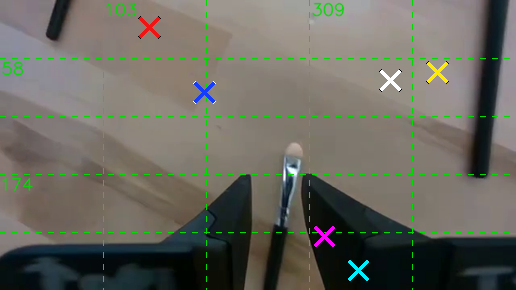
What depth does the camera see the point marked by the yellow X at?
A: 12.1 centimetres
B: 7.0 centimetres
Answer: A
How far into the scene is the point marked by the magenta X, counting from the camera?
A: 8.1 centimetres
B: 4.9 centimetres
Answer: A
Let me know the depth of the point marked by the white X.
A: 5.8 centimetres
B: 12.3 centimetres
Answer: B
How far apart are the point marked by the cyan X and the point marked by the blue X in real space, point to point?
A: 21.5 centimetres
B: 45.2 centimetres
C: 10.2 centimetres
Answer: C
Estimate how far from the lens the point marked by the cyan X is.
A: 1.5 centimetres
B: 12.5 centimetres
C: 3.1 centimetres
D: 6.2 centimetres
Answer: D
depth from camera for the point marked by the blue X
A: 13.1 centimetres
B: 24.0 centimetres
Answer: A
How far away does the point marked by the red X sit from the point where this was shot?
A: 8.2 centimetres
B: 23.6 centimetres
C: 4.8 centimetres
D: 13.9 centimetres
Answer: D
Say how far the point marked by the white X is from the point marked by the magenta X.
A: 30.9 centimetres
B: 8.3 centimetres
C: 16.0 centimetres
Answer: B
